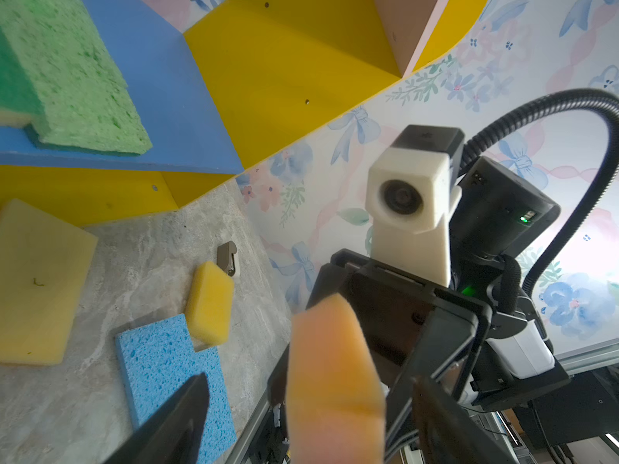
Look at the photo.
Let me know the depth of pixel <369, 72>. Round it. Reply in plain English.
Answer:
About 14 inches from the camera.
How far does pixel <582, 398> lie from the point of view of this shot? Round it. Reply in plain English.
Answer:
That's 28 inches.
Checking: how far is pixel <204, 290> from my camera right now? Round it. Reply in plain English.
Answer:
Looks like 16 inches.
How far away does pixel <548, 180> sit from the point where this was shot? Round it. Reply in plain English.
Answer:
It's 24 inches away.
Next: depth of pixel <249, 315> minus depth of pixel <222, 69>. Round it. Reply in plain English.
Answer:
6 inches farther.
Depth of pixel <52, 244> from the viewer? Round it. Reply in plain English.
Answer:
Looks like 9 inches.
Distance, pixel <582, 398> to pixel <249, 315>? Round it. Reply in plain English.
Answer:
Around 36 inches.
